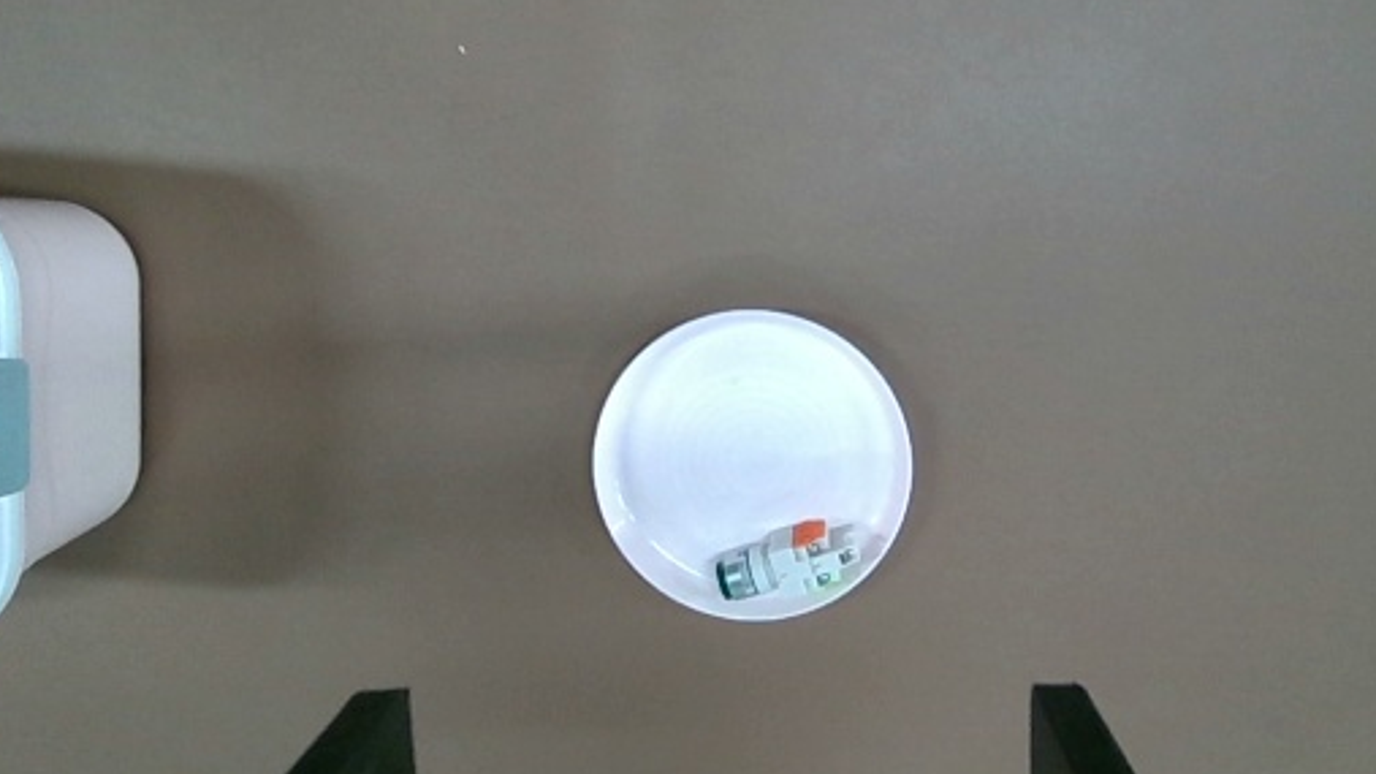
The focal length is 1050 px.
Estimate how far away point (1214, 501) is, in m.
0.62
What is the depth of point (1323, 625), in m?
0.62
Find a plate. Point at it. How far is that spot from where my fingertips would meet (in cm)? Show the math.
Where the fingertips would meet: at (721, 707), depth ≈ 16.4 cm
Plate: at (750, 427), depth ≈ 61.9 cm
Forward = object depth - fingertip depth = 61.9 - 16.4 = 45.5 cm
Right of the fingertips ≈ -1.3 cm
Down from the fingertips ≈ 0.1 cm
Total distance = √(forward² + right² + down²) = √(45.5² + (-1.3)² + 0.1²) = 45.5 cm
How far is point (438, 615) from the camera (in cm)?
64.7
